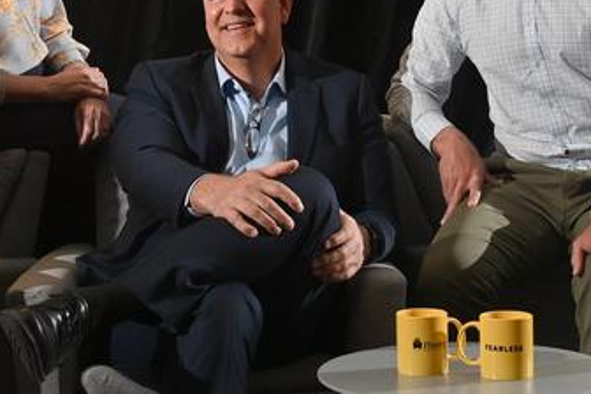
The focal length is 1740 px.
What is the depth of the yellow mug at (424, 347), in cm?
306.1
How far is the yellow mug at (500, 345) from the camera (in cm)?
302.5
